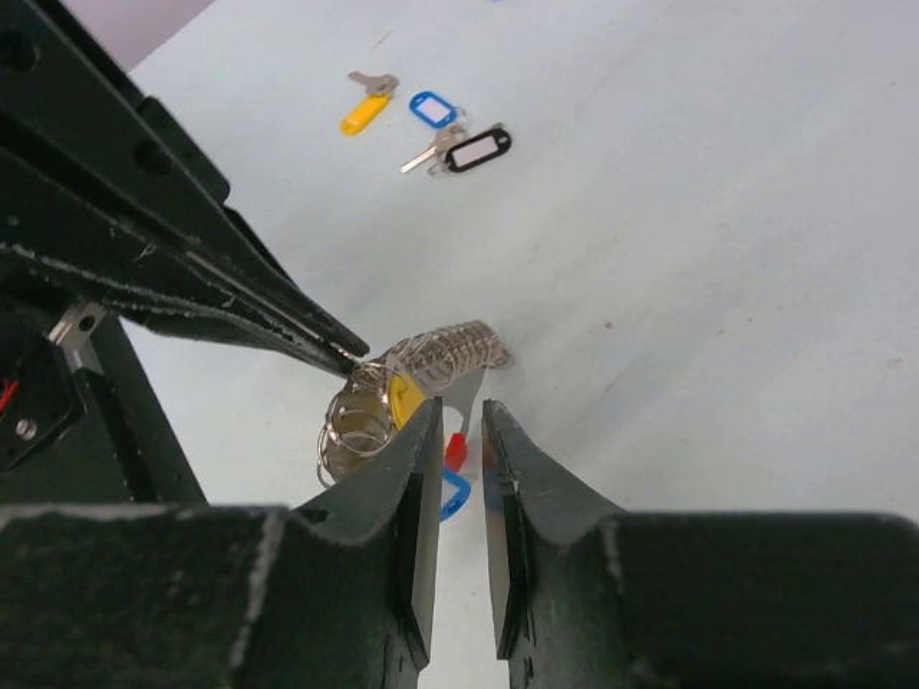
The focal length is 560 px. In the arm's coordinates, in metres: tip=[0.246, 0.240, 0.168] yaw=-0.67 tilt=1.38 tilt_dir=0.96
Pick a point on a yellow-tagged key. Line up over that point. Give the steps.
Yellow-tagged key: pixel (381, 86)
Spot straight below the gripper: (557, 519)
Gap right in the picture ≈ -0.109 m
Gap up in the picture ≈ 0.341 m
Picture right, in the arm's axes = (cos(yaw), sin(yaw)) = (cos(-0.67), sin(-0.67)) = (0.784, -0.621)
Picture up, in the arm's axes = (-sin(yaw), cos(yaw)) = (0.621, 0.784)
Move = gap right * picture right + gap up * picture up = -0.109 * (0.784, -0.621) + 0.341 * (0.621, 0.784) = (0.126, 0.335) m
Target = tip + move = (0.246, 0.240) + (0.126, 0.335) = (0.372, 0.575) m
Distance to move = sqrt(0.126^2 + 0.335^2) = 0.358 m
Lined up already (within 0.02 m)? 0.358 >= 0.02, so no
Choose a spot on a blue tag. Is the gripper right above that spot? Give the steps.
Blue tag: pixel (425, 104)
Spot straight below the gripper: (557, 519)
Gap right in the picture ≈ -0.071 m
Gap up in the picture ≈ 0.309 m
Picture right, in the arm's axes = (cos(yaw), sin(yaw)) = (cos(-0.67), sin(-0.67)) = (0.784, -0.621)
Picture up, in the arm's axes = (-sin(yaw), cos(yaw)) = (0.621, 0.784)
Move = gap right * picture right + gap up * picture up = -0.071 * (0.784, -0.621) + 0.309 * (0.621, 0.784) = (0.136, 0.286) m
Target = tip + move = (0.246, 0.240) + (0.136, 0.286) = (0.382, 0.526) m
Distance to move = sqrt(0.136^2 + 0.286^2) = 0.317 m
Lined up (within 0.02 m)? 0.317 >= 0.02, so no
